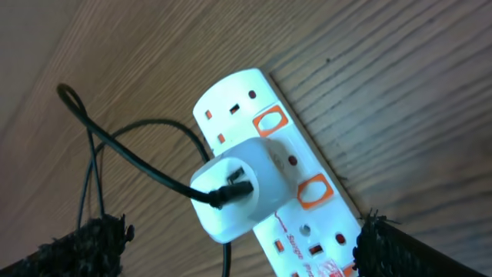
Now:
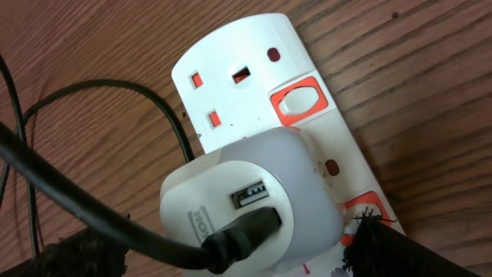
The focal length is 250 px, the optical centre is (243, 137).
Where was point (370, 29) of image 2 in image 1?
[314, 70]
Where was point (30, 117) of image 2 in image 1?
[99, 151]
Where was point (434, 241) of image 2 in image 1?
[371, 205]
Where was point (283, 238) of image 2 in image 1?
[254, 197]
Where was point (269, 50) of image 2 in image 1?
[249, 92]
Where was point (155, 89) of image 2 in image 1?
[183, 123]
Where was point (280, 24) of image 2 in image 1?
[255, 75]
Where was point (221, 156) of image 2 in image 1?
[221, 157]
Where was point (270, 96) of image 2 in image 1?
[253, 120]
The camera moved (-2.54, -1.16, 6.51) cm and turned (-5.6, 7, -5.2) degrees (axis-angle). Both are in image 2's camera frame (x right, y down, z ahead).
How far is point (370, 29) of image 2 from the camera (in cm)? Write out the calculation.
Same point in image 1: (314, 70)
Lens distortion: small
Corrected for the turn = (314, 70) rotated by (5.6, -7, 5.2) degrees = (290, 51)
Shift in x = 290 - 370 = -80 px
Pixels from centre = 290 - 243 = 47 px
Depth = (focal length * move right - pixels from centre * move ahead) / shift = (250 * (-2.54) - 47 * 6.51) / (-80) = (-635 - 305.97) / (-80) = -940.97 / (-80) = 11.8 cm
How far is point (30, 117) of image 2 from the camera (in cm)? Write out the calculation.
Same point in image 1: (99, 151)
Lens distortion: small
Corrected for the turn = (99, 151) rotated by (5.6, -7, 5.2) degrees = (55, 111)
Shift in x = 55 - 30 = 25 px
Pixels from centre = 55 - 243 = -188 px
Depth = (focal length * move right - pixels from centre * move ahead) / shift = (250 * (-2.54) - (-188) * 6.51) / 25 = (-635 - (-1223.88)) / 25 = 588.88 / 25 = 23.6 cm
